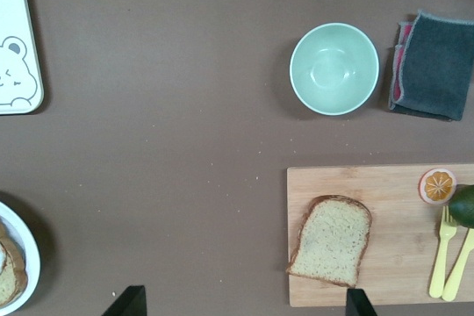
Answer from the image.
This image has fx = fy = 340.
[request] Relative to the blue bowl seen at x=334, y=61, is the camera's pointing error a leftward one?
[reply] yes
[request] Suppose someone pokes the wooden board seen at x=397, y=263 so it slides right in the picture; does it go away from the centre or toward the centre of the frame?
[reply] away from the centre
